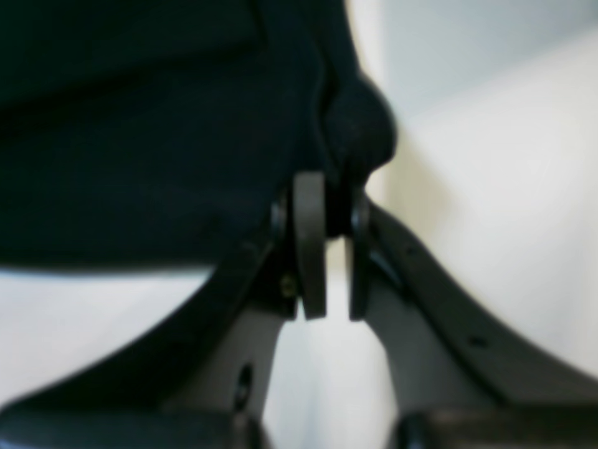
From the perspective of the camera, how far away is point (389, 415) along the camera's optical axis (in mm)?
134

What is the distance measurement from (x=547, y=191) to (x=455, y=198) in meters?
0.05

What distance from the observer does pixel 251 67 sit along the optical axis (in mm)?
154

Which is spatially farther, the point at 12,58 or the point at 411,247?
the point at 12,58

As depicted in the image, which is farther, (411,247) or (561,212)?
(561,212)

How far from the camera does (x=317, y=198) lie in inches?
4.03

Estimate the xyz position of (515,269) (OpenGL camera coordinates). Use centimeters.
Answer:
(10.0, -2.0, -14.8)

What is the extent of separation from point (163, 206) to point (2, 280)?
0.214ft

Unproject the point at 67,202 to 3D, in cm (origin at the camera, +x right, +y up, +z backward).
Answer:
(-9.0, 0.8, -14.3)

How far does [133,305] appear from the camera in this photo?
5.52 inches

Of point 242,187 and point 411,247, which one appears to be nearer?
point 411,247

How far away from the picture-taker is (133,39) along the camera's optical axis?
0.15 m

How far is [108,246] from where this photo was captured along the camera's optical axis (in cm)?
14.0

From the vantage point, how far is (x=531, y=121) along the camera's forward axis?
0.16m

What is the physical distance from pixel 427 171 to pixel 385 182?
0.02 meters

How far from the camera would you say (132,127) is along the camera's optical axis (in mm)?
149

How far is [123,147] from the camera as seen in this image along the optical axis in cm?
14.7

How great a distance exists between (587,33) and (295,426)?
0.822 feet

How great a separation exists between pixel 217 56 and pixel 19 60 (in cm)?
8.0

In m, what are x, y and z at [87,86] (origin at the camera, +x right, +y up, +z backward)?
(-0.087, 0.058, -0.151)

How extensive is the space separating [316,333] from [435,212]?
0.08 m
